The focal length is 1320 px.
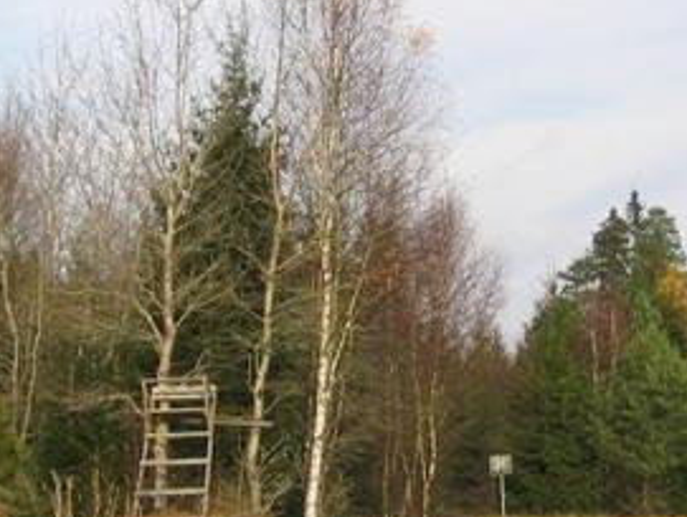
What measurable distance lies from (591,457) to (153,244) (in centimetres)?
3256

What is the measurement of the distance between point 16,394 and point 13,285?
3.62 meters

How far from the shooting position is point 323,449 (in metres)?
27.7

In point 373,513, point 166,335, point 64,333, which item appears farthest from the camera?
point 373,513

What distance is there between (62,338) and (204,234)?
25.2 feet

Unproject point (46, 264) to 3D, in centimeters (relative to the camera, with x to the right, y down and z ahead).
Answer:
(-761, 15, 3363)

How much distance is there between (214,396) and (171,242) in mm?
3182

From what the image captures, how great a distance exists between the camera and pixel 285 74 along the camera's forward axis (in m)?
27.8

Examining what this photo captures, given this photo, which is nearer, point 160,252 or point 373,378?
point 160,252

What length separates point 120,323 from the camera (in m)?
26.9

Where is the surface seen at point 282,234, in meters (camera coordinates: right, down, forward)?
(-1.28, -0.50, 27.66)

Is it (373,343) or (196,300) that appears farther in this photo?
(373,343)

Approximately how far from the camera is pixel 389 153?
93.8 ft

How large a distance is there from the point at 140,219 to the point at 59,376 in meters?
8.10

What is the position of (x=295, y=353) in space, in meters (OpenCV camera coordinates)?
(-1.05, 2.07, 28.71)

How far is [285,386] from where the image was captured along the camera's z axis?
91.7 feet

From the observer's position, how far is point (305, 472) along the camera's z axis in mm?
29674

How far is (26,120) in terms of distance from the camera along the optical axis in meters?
36.0

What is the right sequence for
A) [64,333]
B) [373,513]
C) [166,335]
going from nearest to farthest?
[166,335], [64,333], [373,513]

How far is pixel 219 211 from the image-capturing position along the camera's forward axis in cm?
2722

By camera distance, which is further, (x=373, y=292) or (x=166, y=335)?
(x=373, y=292)

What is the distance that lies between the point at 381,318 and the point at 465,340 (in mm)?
9382

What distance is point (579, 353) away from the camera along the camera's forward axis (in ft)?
207
